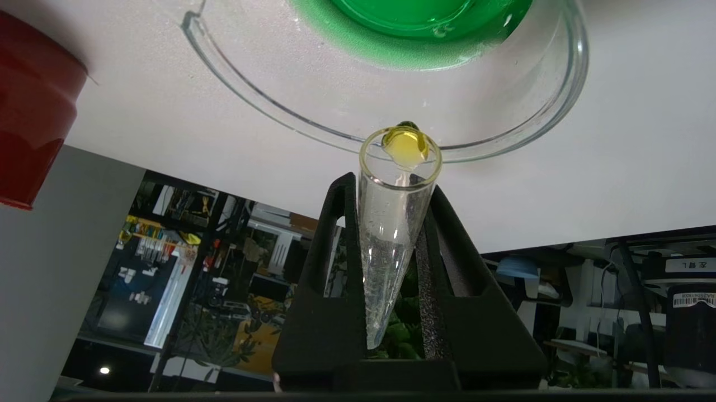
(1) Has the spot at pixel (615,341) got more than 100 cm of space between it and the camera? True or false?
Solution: True.
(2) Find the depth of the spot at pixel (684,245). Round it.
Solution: 25 cm.
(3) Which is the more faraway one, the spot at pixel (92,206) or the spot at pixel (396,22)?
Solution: The spot at pixel (92,206).
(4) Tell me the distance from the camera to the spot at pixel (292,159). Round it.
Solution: 29 cm.
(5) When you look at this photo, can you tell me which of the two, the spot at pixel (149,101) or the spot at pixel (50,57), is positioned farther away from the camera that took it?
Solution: The spot at pixel (149,101).
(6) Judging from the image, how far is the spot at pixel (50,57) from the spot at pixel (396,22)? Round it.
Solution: 19 cm.
